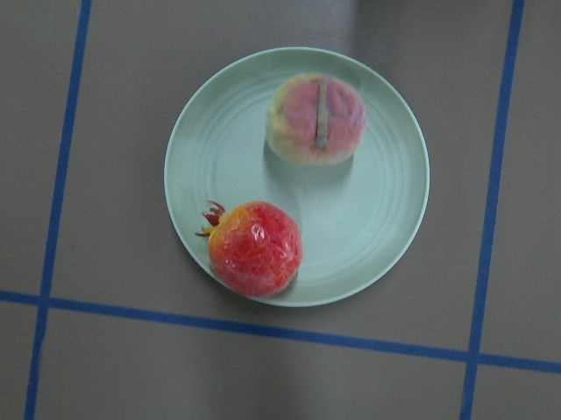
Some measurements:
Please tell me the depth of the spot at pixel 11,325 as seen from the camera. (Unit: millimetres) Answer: 383 millimetres
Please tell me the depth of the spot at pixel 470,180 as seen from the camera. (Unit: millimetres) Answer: 370 millimetres
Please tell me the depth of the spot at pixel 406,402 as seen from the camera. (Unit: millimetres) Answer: 369 millimetres
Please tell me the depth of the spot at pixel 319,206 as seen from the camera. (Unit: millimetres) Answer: 368 millimetres
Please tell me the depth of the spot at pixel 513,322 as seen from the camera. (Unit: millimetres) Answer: 367 millimetres
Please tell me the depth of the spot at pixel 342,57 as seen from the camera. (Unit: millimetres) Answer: 353 millimetres
